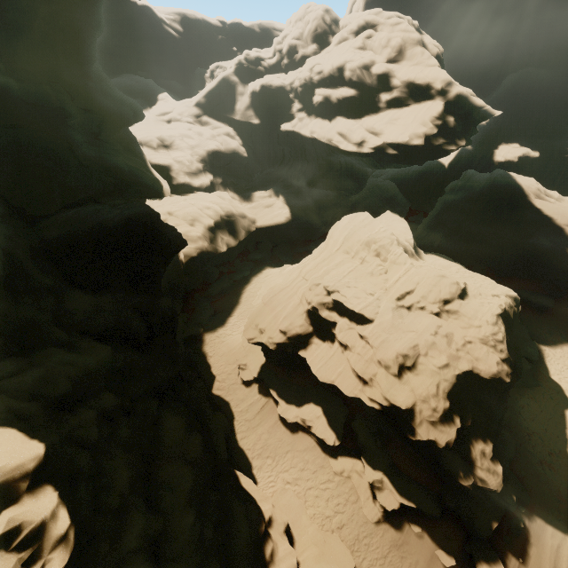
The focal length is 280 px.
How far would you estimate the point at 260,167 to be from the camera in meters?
42.2

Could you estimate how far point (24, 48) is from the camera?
54.4ft

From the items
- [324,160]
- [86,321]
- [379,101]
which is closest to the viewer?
[86,321]

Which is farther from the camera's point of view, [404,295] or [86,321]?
[404,295]

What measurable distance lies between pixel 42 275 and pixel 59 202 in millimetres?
6445

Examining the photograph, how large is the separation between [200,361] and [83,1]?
25010 millimetres

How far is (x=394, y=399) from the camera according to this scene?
44.1 ft

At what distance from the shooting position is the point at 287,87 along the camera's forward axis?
1496 inches

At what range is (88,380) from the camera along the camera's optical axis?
9.61m

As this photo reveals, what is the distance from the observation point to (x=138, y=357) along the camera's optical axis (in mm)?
12211

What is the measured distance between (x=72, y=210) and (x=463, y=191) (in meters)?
40.2

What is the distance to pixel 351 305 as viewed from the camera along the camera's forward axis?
55.0 feet

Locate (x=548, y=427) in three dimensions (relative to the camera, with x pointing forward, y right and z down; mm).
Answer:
(16547, 15383, 8351)

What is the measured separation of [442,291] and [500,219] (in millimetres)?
20991

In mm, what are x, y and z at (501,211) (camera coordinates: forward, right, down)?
(30984, 23771, -7891)

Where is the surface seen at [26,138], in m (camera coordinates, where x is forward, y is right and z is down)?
(14.85, -13.48, -7.63)

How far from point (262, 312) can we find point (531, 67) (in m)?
72.8

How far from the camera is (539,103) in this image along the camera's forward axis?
4862cm

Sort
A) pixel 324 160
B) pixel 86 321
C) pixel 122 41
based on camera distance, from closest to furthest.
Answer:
pixel 86 321
pixel 324 160
pixel 122 41

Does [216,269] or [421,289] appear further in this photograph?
[216,269]

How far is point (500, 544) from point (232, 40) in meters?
84.7

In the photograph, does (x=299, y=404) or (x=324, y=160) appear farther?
(x=324, y=160)

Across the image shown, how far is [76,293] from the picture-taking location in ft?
43.1
